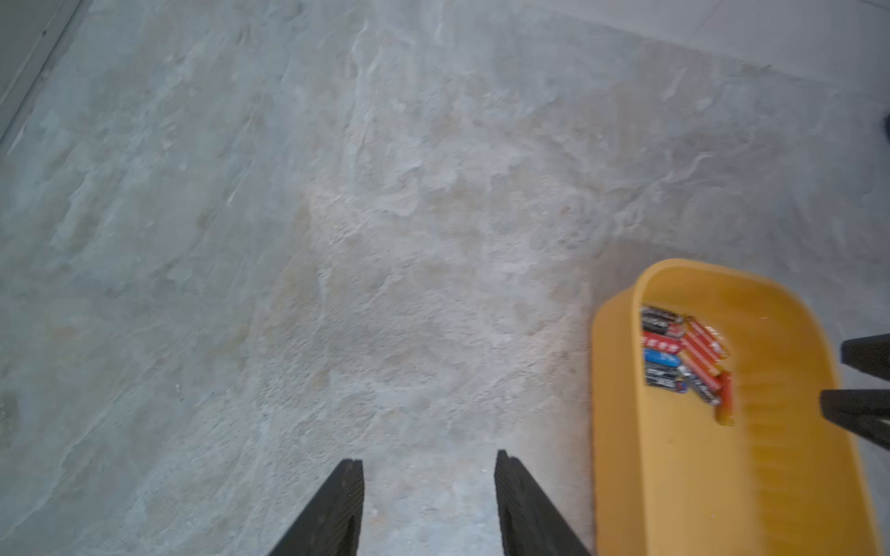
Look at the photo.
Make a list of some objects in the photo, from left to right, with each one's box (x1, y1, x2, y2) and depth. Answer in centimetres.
yellow plastic bin: [592, 259, 881, 556], 24.2 cm
battery: [641, 314, 684, 338], 27.0 cm
battery: [642, 331, 682, 355], 26.6 cm
battery: [643, 348, 681, 367], 26.4 cm
battery: [645, 361, 678, 378], 26.2 cm
battery: [646, 376, 687, 393], 26.1 cm
battery: [678, 365, 721, 406], 26.5 cm
battery: [679, 350, 721, 392], 26.9 cm
battery: [686, 317, 730, 359], 27.8 cm
battery: [715, 372, 735, 426], 26.2 cm

